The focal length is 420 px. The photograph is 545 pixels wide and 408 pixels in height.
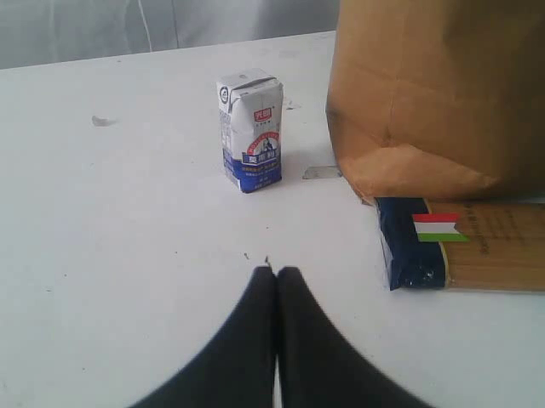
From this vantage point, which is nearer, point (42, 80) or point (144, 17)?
point (42, 80)

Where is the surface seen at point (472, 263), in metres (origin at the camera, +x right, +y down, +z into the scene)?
(0.142, 0.055, 0.299)

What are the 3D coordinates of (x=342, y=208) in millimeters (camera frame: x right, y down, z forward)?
(64, 21, 376)

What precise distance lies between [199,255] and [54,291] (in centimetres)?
10.5

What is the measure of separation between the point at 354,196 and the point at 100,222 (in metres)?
0.23

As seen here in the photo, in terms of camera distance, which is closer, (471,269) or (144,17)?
(471,269)

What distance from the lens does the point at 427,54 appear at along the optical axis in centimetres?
27.8

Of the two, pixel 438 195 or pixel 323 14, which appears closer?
pixel 438 195

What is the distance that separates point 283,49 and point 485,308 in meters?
0.52

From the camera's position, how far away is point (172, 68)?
625 mm

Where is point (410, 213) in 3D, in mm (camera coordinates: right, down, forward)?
(112, 23, 336)

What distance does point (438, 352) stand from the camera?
0.27 meters

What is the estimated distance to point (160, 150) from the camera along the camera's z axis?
0.45m

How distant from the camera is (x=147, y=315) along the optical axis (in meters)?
0.29

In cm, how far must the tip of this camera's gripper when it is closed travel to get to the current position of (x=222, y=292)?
19.1

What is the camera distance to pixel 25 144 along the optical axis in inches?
18.05

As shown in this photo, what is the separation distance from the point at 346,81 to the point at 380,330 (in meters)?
0.19

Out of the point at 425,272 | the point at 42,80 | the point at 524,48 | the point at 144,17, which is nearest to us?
the point at 524,48

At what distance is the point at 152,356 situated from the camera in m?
0.26

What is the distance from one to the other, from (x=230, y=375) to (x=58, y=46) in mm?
776

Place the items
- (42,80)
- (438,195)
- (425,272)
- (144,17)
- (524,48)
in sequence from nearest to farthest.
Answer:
1. (524,48)
2. (425,272)
3. (438,195)
4. (42,80)
5. (144,17)

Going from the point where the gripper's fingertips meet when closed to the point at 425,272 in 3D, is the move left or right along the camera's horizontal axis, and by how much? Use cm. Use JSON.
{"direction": "right", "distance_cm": 10.6}

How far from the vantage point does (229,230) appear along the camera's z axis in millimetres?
352

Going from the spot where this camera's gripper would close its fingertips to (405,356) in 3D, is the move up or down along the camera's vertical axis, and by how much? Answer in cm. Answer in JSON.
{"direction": "down", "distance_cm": 7.5}

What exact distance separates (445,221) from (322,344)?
280 millimetres

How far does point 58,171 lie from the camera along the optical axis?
420mm

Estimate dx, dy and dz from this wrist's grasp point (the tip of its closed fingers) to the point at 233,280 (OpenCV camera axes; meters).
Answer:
(-0.030, 0.039, 0.191)
